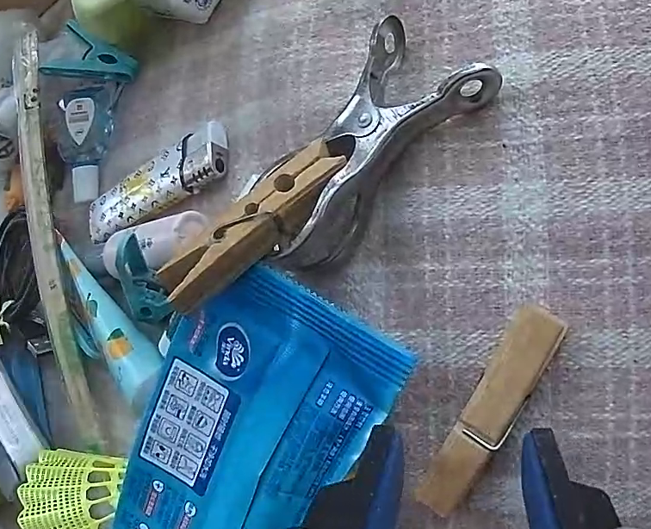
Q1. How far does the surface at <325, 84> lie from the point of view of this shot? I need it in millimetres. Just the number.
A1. 171

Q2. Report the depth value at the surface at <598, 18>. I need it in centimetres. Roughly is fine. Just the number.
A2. 13

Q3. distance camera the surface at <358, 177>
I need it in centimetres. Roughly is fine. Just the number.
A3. 14

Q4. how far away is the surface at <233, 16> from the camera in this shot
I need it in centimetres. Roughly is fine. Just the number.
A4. 20

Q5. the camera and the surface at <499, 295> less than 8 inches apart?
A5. Yes.

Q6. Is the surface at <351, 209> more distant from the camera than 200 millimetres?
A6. No.

